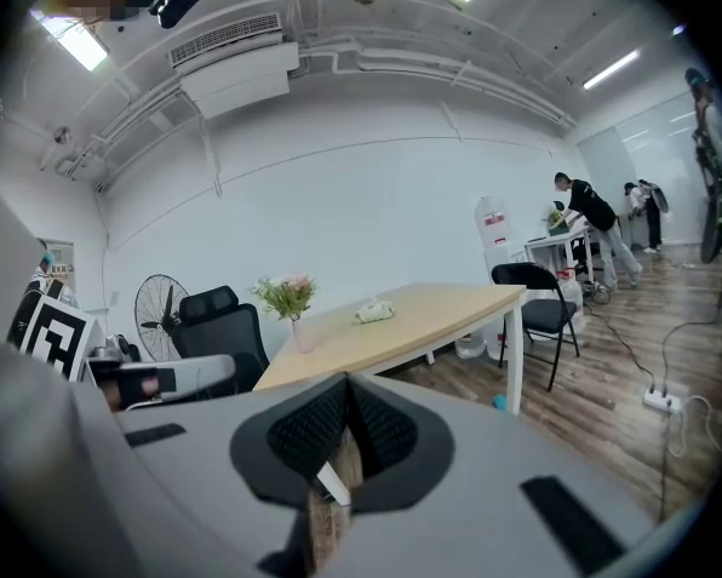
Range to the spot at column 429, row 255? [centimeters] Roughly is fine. 153
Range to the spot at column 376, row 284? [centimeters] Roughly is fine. 148
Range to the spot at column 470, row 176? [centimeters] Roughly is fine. 157
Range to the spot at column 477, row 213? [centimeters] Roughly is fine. 153
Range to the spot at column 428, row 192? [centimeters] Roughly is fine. 151
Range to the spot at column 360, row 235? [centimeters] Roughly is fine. 144
